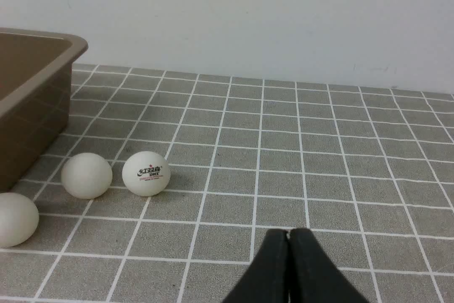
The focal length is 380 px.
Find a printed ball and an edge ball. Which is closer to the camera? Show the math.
Printed ball: at (146, 174), depth ≈ 33.0 cm
Edge ball: at (14, 225), depth ≈ 27.5 cm
Compare the depths: 27.5 < 33.0
Closer to the camera: edge ball
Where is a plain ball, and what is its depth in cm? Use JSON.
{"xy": [86, 175], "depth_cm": 32.0}
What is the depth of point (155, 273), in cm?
28.5
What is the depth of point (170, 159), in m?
0.395
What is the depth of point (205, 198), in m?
0.354
